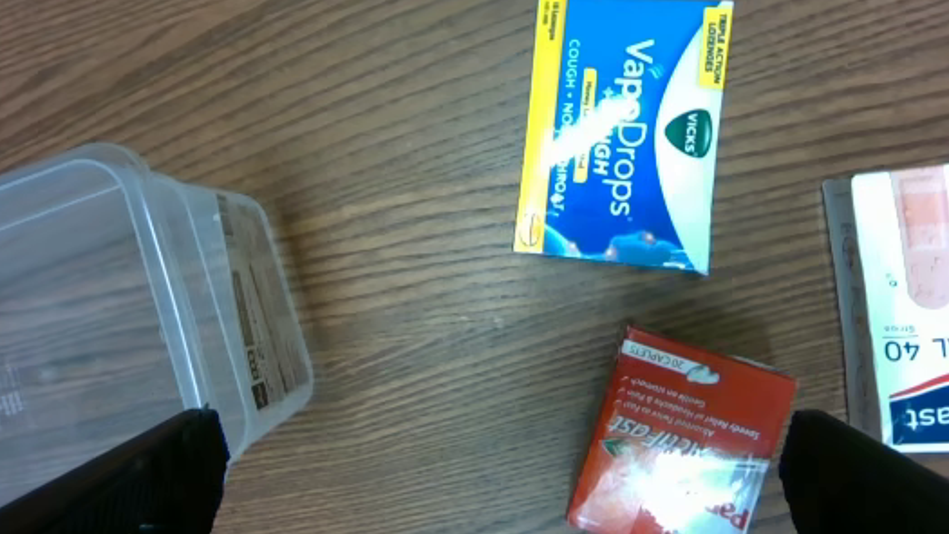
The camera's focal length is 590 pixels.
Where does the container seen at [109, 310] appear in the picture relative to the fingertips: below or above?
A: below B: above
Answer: B
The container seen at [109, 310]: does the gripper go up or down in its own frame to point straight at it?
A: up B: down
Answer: B
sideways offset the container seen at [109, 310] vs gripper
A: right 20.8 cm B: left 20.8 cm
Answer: B
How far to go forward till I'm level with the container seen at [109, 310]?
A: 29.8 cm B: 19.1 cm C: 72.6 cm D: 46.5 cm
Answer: B
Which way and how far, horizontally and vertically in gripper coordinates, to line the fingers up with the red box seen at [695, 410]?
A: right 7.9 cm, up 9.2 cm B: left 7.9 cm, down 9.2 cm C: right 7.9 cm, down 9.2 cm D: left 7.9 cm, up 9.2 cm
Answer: C
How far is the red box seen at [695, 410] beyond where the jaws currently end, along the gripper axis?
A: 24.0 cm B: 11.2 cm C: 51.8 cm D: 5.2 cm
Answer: B
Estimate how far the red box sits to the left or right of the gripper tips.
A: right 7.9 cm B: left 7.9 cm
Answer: A
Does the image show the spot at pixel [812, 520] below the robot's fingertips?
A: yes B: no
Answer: A
